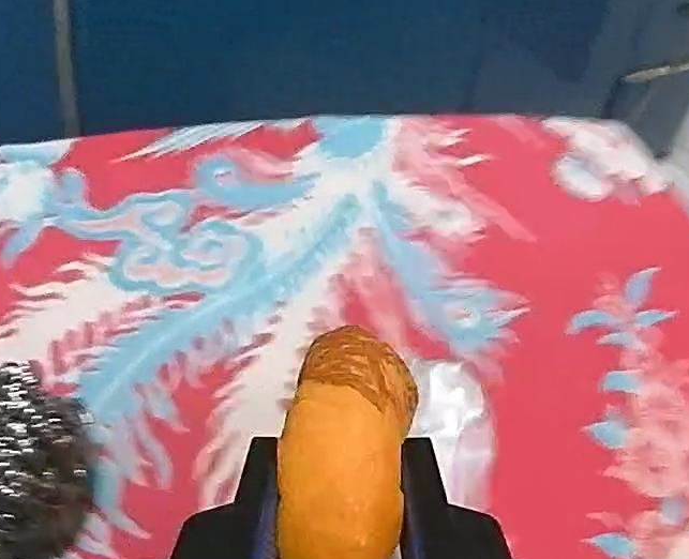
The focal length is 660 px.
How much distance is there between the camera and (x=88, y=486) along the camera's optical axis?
0.157 metres

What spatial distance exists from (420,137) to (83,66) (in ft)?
0.977

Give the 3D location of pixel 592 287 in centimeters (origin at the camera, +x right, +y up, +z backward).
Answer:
(9.2, -0.3, -23.3)

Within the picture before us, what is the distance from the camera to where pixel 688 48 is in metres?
1.075

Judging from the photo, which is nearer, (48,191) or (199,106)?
(48,191)

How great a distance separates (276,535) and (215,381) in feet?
0.304

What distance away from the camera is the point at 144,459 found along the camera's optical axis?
16.5 centimetres

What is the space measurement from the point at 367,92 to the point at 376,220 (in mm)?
453

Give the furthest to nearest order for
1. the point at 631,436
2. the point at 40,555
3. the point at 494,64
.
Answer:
the point at 494,64
the point at 631,436
the point at 40,555

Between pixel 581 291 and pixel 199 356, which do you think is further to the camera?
pixel 581 291

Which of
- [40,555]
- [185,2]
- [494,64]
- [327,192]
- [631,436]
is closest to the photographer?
[40,555]

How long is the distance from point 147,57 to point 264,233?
320mm

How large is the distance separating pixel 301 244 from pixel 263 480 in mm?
133

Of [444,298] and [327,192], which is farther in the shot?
[327,192]

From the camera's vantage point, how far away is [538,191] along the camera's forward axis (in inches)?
10.57

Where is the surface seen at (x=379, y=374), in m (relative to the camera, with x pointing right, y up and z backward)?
(0.006, -0.017, -0.116)

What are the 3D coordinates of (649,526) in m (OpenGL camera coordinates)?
(0.089, -0.072, -0.168)

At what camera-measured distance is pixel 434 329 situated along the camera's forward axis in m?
0.209

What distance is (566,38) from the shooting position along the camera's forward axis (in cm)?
80.9

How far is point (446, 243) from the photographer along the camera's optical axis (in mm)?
238

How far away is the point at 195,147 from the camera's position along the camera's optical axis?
0.837 ft

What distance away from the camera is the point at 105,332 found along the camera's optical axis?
0.191 metres

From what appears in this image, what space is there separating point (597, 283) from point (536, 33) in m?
0.629
